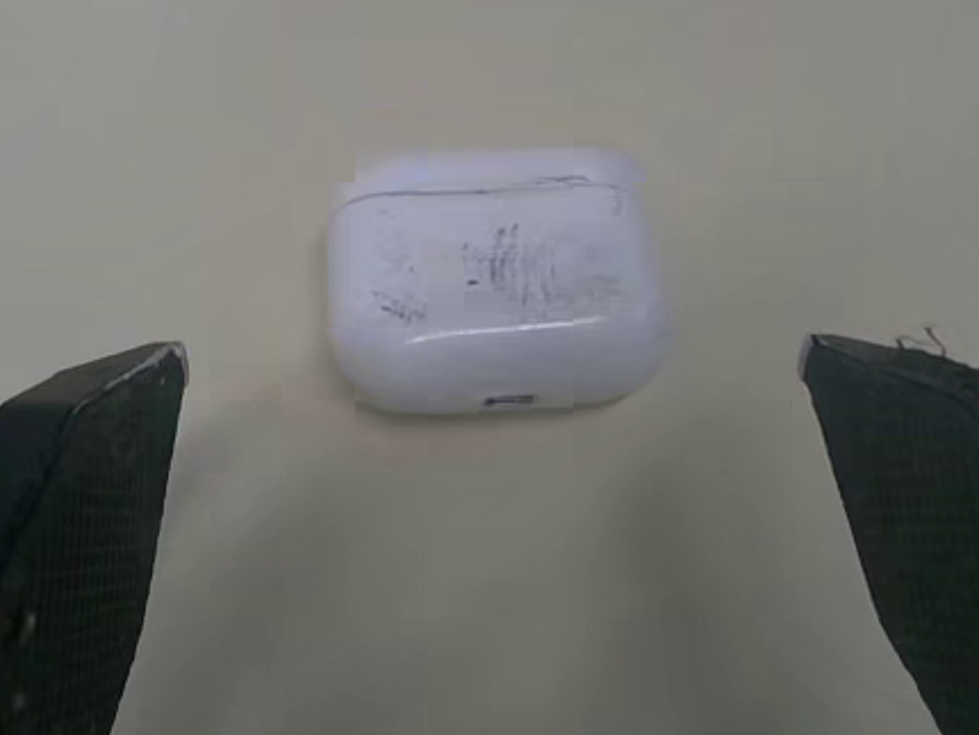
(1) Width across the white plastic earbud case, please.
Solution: approx. 4.5 cm
